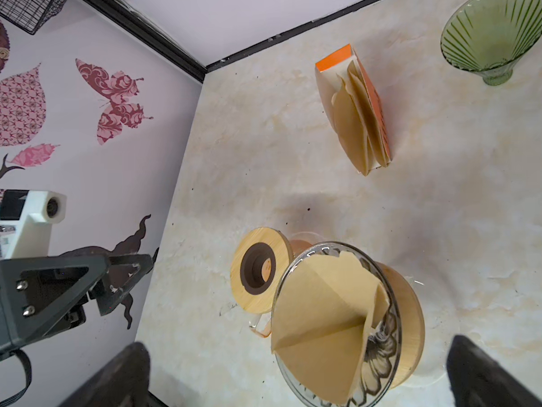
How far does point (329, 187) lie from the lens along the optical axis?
0.470m

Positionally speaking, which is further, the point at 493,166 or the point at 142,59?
the point at 142,59

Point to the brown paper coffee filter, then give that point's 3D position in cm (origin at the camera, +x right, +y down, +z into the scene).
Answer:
[326, 323], at (5.0, 9.7, 27.0)

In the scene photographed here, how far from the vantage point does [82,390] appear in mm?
80

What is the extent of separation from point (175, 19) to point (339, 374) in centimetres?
78.9

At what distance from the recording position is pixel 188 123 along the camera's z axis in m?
0.875

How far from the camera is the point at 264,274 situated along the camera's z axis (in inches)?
16.11

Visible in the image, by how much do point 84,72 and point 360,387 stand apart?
2.555 ft

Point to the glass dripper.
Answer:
(380,344)

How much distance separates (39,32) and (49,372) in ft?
2.107

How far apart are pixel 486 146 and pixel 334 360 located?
287 millimetres

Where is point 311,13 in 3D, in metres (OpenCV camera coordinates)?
(0.087, -0.379, 0.614)

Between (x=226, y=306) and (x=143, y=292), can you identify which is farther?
(x=143, y=292)

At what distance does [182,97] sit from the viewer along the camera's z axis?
86.1 cm

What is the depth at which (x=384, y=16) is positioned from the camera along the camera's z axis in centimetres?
48.0

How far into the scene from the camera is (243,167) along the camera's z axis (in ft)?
2.052

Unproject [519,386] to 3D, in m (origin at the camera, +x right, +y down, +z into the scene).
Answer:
(0.058, 0.040, 0.068)

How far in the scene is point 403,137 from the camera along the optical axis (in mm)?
407

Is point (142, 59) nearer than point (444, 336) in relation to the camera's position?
No
